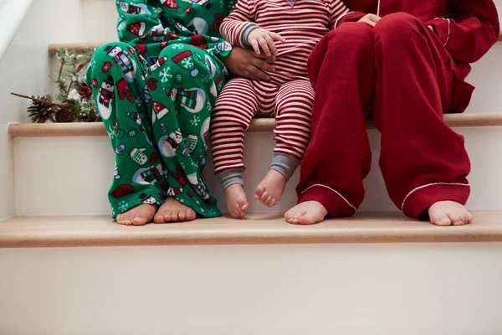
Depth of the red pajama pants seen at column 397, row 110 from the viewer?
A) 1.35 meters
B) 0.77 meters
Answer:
A)
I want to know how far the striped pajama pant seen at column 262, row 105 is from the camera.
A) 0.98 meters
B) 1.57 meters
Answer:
B)
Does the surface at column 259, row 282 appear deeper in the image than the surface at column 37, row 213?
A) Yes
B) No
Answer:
B)
